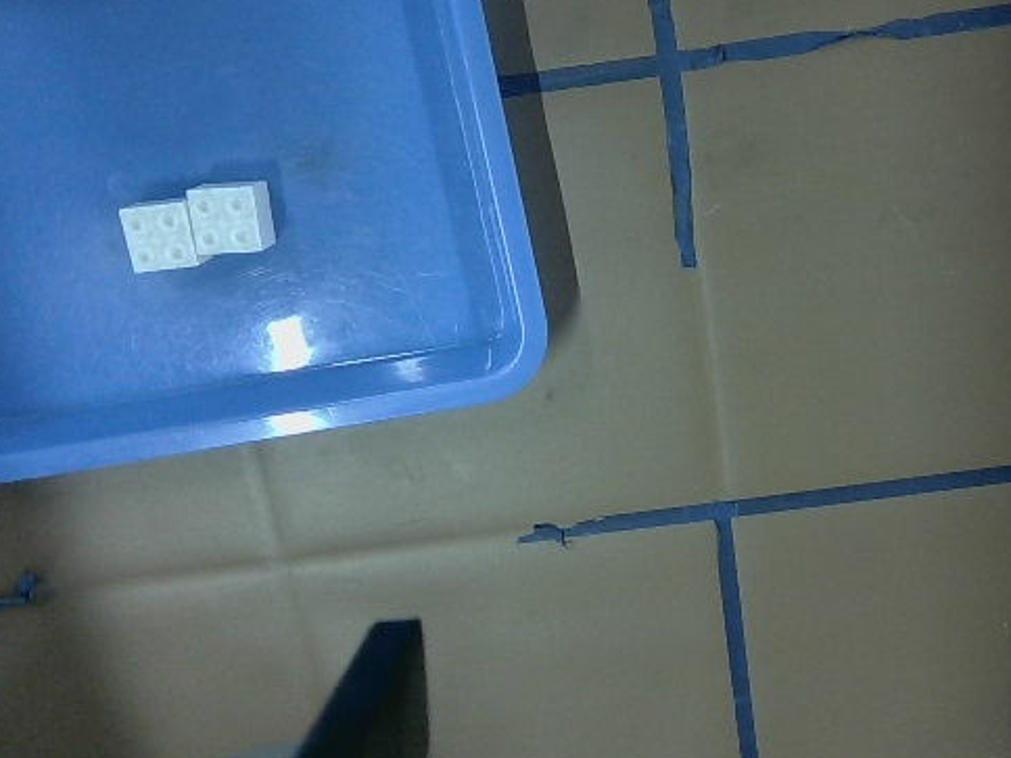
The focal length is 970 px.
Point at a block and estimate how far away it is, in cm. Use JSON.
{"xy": [232, 214], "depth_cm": 46.2}
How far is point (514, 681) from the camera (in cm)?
55.4
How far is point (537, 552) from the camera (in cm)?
53.2
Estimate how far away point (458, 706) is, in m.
0.56
